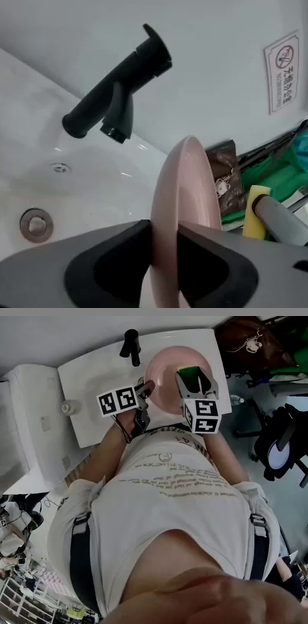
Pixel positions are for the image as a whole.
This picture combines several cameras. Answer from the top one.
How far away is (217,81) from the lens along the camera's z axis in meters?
0.30

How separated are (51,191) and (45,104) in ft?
0.52

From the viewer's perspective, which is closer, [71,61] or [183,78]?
[71,61]

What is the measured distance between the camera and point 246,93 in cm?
34.1

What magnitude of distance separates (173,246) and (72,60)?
0.982 ft

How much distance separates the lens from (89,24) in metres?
0.17

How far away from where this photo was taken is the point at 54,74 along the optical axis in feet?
0.73

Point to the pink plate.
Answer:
(187,193)

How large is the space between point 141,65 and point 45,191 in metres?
0.27

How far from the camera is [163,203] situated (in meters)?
0.10

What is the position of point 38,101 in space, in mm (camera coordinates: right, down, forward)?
(-177, -79, 188)

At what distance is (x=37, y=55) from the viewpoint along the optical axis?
0.615 feet

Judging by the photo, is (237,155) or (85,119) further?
(237,155)

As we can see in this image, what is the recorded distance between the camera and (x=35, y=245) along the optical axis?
19.5 cm

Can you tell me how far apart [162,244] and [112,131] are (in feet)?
0.31

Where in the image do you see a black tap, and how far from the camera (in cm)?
[120,90], 15.3 cm

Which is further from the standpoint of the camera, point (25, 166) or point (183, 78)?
point (183, 78)

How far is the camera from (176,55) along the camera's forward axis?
0.24 m

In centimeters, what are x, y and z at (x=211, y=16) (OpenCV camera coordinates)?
(9.8, -23.6, 18.8)
